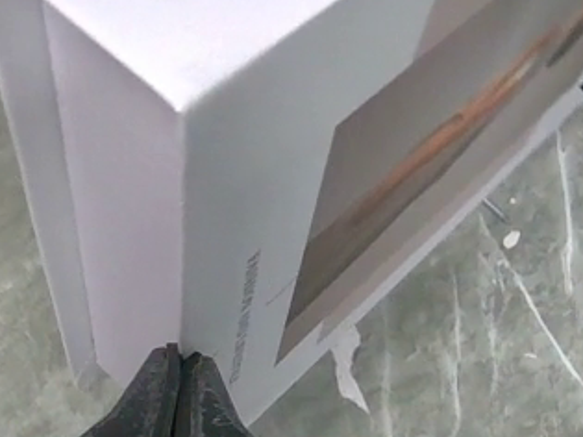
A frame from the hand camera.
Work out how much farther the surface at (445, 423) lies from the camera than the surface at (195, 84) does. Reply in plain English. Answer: From the camera, the surface at (445, 423) is more distant than the surface at (195, 84) by 21.4 centimetres.
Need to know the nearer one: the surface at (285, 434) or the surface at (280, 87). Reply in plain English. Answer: The surface at (285, 434) and the surface at (280, 87) differ in depth, and the closer of them is the surface at (280, 87).
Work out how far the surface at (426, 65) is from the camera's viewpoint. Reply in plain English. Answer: The depth of the surface at (426, 65) is 14.5 centimetres.
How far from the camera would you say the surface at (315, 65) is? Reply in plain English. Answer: The range from the camera to the surface at (315, 65) is 11.1 centimetres.
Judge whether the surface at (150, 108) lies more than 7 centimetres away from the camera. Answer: Yes.
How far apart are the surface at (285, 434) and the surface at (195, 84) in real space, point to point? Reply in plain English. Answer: A string stretched from the surface at (285, 434) to the surface at (195, 84) would measure 22.1 centimetres.
